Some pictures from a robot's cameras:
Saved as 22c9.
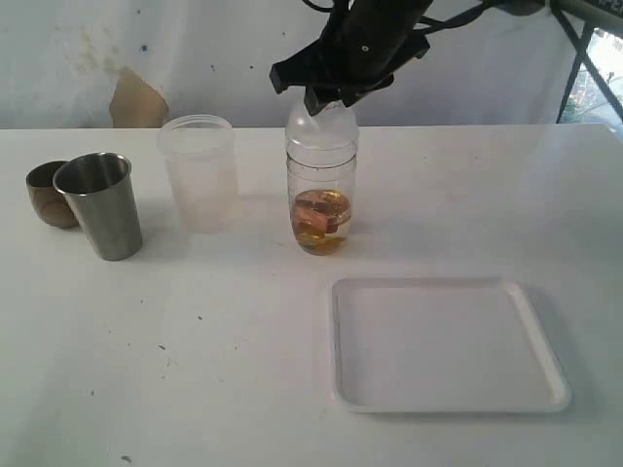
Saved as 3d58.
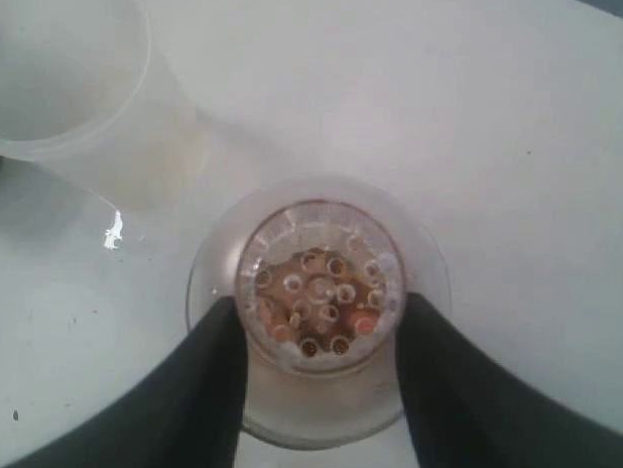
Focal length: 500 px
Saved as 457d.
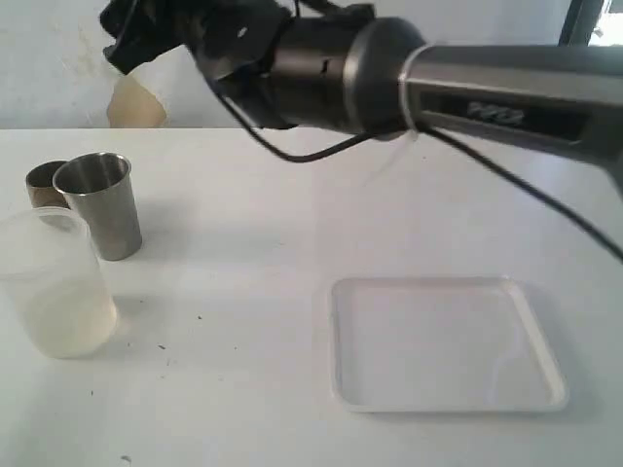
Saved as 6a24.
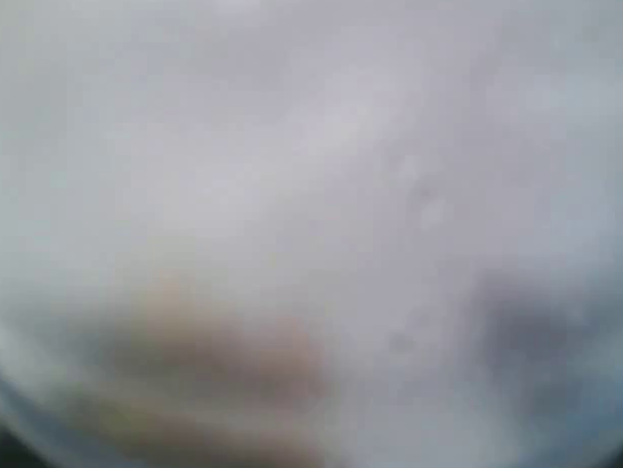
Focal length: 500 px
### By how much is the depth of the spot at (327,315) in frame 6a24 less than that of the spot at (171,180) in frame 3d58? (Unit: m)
0.250m

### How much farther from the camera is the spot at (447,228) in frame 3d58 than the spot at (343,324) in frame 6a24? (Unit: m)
0.270m

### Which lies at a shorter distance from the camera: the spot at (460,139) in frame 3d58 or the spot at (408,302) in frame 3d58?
the spot at (408,302) in frame 3d58

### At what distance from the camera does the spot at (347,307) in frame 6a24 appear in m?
0.072m

